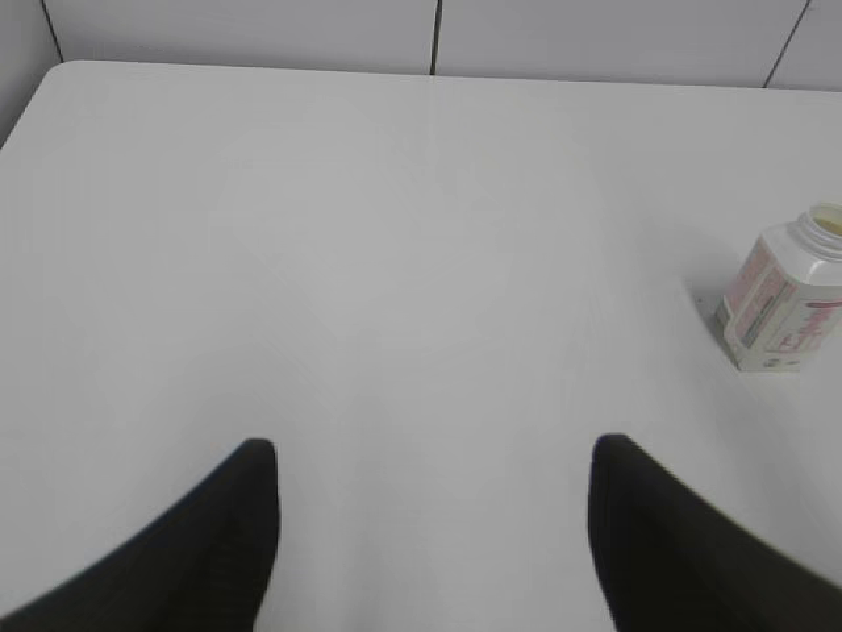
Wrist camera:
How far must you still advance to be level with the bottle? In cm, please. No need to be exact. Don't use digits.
twenty-seven centimetres
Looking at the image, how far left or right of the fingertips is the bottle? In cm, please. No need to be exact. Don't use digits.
twenty-one centimetres to the right
